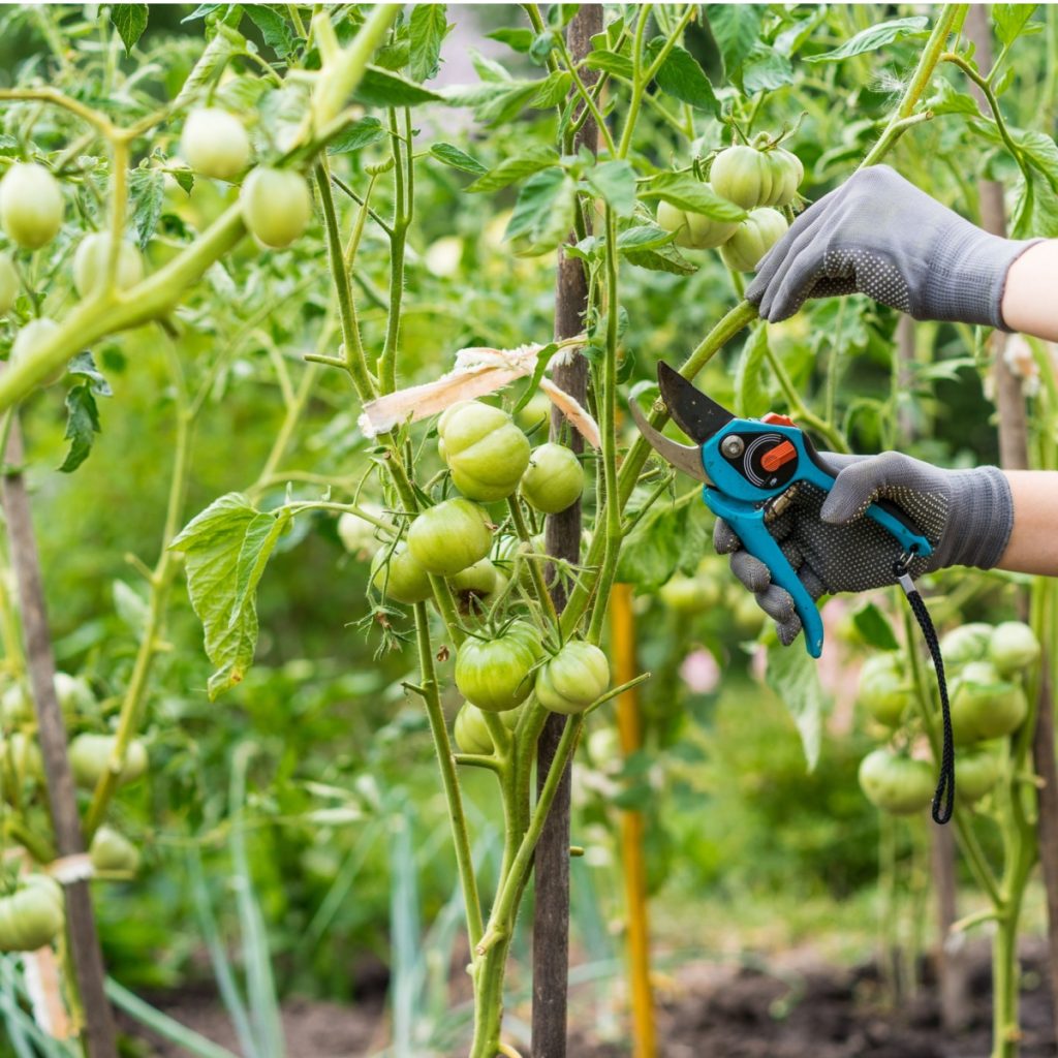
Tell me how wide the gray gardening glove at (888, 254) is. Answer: 0.3ft
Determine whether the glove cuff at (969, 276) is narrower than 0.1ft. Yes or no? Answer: No
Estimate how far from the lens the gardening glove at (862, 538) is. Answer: 4.3ft
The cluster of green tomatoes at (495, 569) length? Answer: 0.6ft
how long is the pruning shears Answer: 0.7ft
